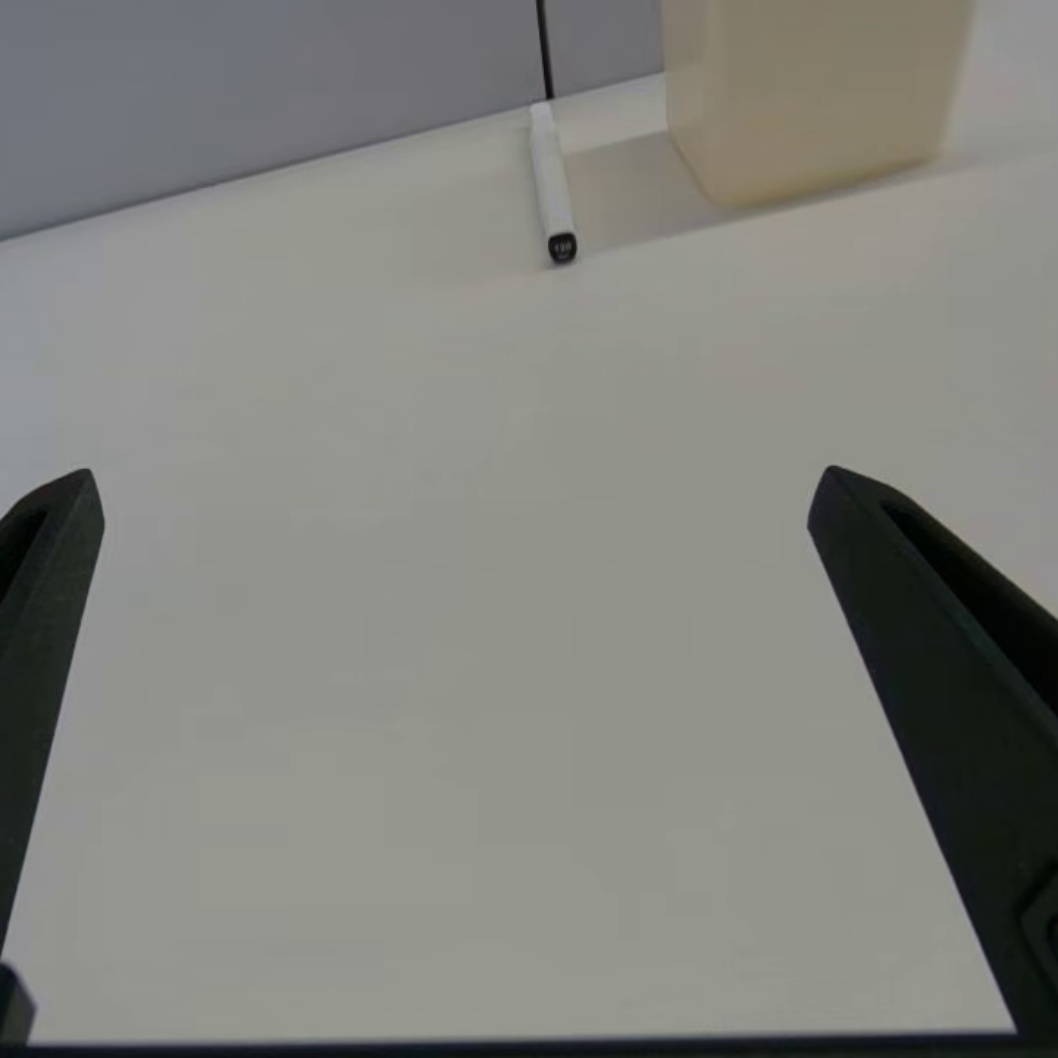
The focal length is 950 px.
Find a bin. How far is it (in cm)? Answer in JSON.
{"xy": [808, 90], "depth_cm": 40.8}
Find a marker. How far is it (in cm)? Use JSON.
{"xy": [548, 184], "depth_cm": 47.6}
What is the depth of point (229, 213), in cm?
57.3
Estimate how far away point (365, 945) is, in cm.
25.3
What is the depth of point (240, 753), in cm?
30.5
